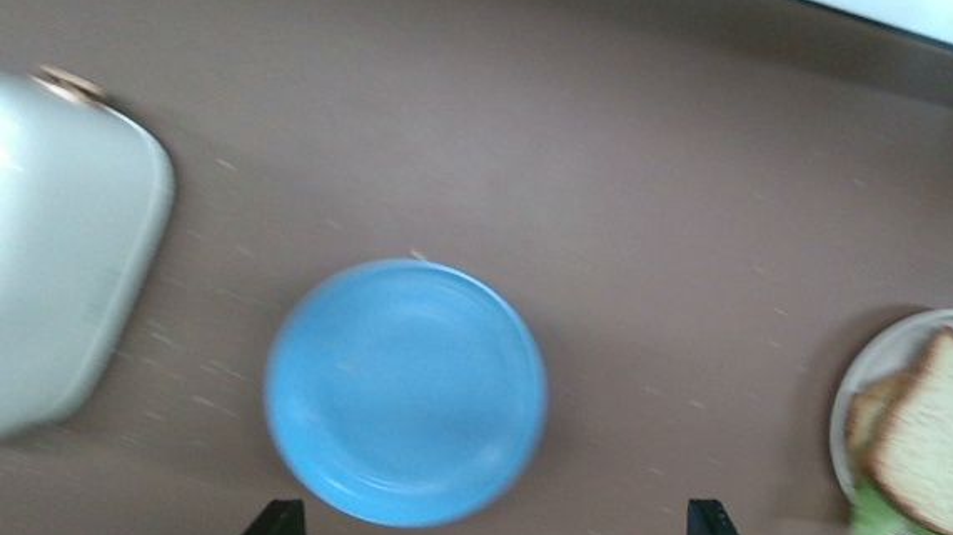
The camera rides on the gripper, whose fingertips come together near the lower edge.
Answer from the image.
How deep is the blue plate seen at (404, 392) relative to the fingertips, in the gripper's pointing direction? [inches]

Approximately 12.7 in

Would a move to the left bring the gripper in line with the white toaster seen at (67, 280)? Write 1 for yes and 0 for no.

1

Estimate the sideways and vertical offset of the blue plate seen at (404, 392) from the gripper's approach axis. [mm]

93 mm left, 60 mm down

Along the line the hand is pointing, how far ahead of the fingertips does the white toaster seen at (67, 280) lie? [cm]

Approximately 22.0 cm

